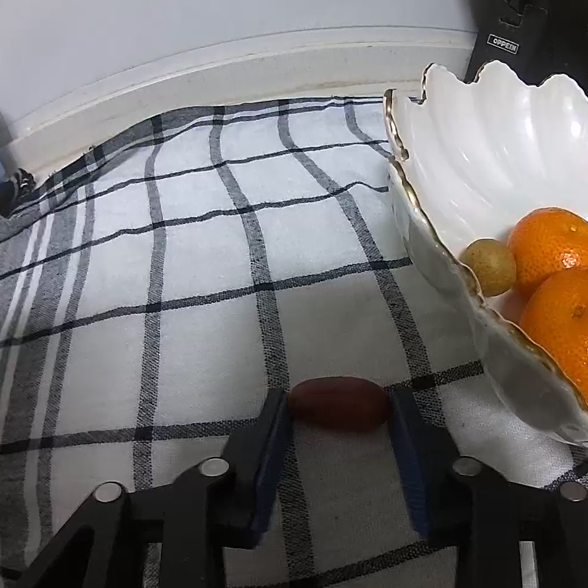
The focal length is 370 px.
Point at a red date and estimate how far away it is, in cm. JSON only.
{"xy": [338, 412], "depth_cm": 11.5}
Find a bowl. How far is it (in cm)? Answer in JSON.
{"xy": [529, 156], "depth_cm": 20.6}
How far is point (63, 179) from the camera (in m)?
0.217
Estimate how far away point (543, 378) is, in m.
0.061
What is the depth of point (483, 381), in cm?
13.4
